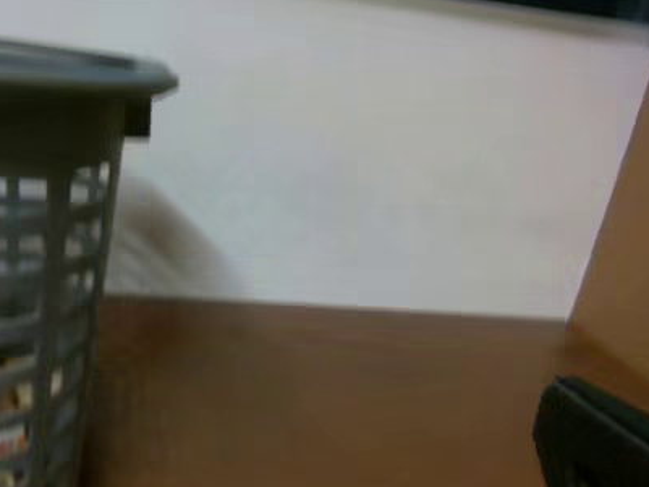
3D distance between pixel <167, 337> and pixel <222, 130> = 23 centimeters
3D distance between pixel <41, 415> and pixel <640, 173> = 69 centimeters
3D distance between pixel <36, 110> and pixel <224, 138> = 43 centimeters
further back: pixel <167, 337> or pixel <41, 415> = Pixel <167, 337>
viewer distance to pixel <36, 110> = 16 centimeters
pixel <640, 173> depth (from camera) = 68 centimeters
pixel <224, 138> camera range = 58 centimeters
